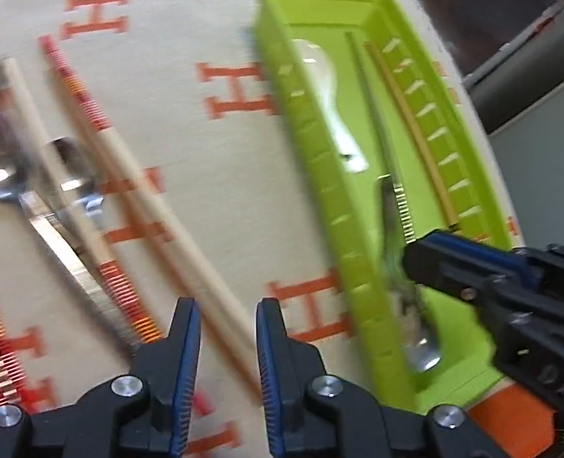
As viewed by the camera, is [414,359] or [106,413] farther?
[414,359]

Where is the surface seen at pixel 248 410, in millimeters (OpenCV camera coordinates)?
(-15, 95, 195)

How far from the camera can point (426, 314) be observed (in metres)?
0.228

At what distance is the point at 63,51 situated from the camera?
0.210 meters

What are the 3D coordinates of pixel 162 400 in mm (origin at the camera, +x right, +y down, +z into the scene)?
(-24, 36, 75)

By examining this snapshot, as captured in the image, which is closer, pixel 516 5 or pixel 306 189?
pixel 306 189

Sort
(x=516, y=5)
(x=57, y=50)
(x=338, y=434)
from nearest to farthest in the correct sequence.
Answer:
(x=338, y=434) → (x=57, y=50) → (x=516, y=5)

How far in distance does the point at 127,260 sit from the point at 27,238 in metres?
0.056

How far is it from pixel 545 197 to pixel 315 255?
0.536 meters

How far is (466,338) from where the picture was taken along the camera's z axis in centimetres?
25.3

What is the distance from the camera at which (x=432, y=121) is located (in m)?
0.267

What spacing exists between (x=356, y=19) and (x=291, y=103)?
0.117m

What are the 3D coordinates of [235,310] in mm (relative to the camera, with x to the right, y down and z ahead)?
(-24, 42, 204)

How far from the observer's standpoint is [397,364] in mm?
195

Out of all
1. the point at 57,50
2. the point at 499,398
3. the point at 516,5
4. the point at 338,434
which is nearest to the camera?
the point at 338,434

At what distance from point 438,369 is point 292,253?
0.415 ft

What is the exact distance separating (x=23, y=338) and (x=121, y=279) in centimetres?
6.2

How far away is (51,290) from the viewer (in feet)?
0.577

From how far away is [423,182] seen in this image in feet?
0.895

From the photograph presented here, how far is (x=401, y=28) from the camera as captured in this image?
268mm

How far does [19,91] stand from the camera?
0.633ft

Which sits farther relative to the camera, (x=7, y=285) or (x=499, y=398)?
(x=499, y=398)

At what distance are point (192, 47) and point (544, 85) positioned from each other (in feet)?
2.068
